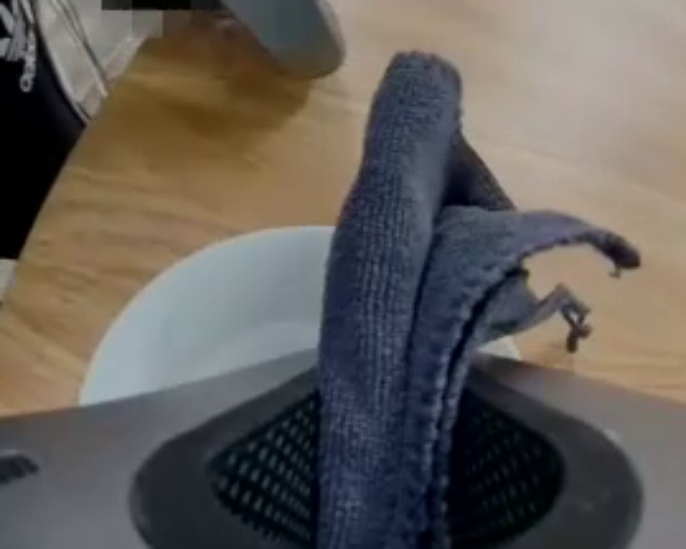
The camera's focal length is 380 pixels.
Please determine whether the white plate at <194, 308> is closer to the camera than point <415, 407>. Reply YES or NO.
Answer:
NO
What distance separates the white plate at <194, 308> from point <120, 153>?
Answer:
roughly 0.069 m
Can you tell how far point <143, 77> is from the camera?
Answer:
roughly 0.142 m
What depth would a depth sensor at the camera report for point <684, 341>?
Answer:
roughly 0.152 m
